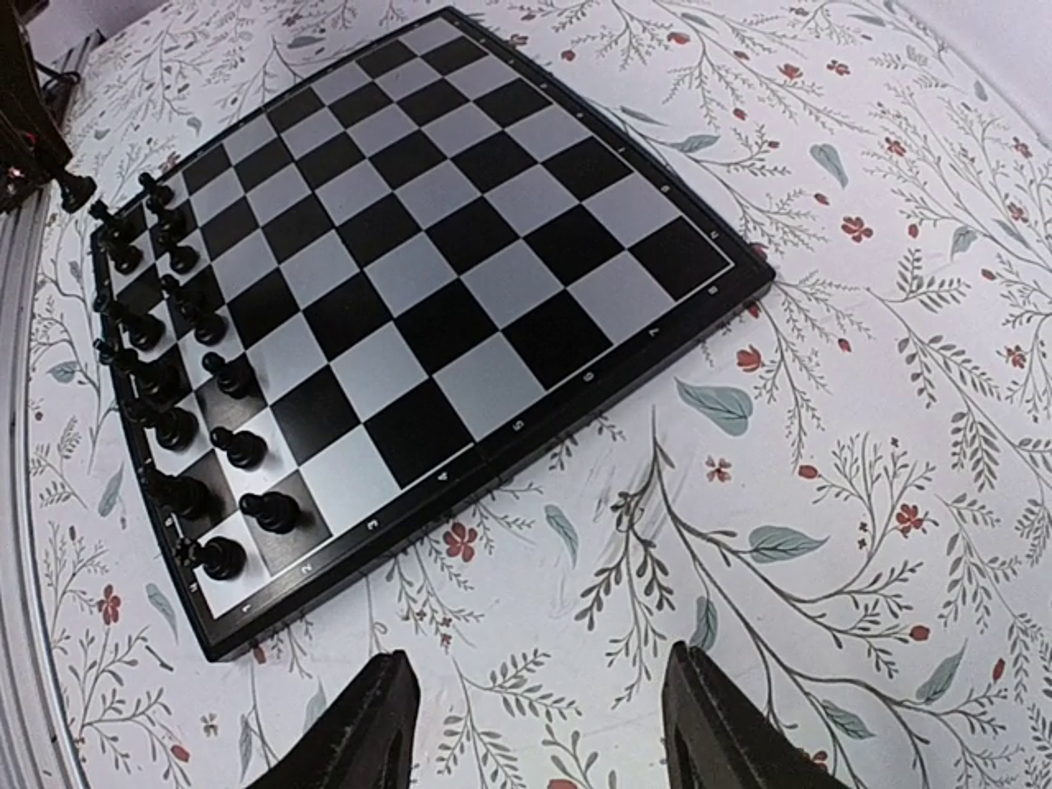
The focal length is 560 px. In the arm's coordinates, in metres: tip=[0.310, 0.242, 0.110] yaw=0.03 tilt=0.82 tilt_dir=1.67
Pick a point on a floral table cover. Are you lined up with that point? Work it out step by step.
Floral table cover: pixel (812, 505)
Going straight down, the gripper lands at: (558, 640)
Gap right in the image ≈ 0.101 m
Gap up in the image ≈ 0.043 m
Image right, in the arm's axes = (cos(yaw), sin(yaw)) = (cos(0.03), sin(0.03)) = (1.000, 0.030)
Image up, in the arm's axes = (-sin(yaw), cos(yaw)) = (-0.030, 1.000)
Move = gap right × image right + gap up × image up = 0.101 × (1.000, 0.030) + 0.043 × (-0.030, 1.000) = (0.100, 0.046) m
Target = tip + move = (0.310, 0.242) + (0.100, 0.046) = (0.410, 0.288) m
Distance to move = √(0.100² + 0.046²) = 0.110 m
Lined up (within 0.02 m)? 0.110 ≥ 0.02, so no
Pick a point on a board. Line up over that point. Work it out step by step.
Board: pixel (447, 263)
Going straight down, the gripper lands at: (558, 640)
Gap right in the image ≈ -0.040 m
Gap up in the image ≈ 0.151 m
Image right, in the arm's axes = (cos(yaw), sin(yaw)) = (cos(0.03), sin(0.03)) = (1.000, 0.030)
Image up, in the arm's axes = (-sin(yaw), cos(yaw)) = (-0.030, 1.000)
Move = gap right × image right + gap up × image up = -0.040 × (1.000, 0.030) + 0.151 × (-0.030, 1.000) = (-0.045, 0.150) m
Target = tip + move = (0.310, 0.242) + (-0.045, 0.150) = (0.265, 0.392) m
Distance to move = √((-0.045)² + 0.150²) = 0.157 m
Lined up already (within 0.02 m)? 0.157 ≥ 0.02, so no
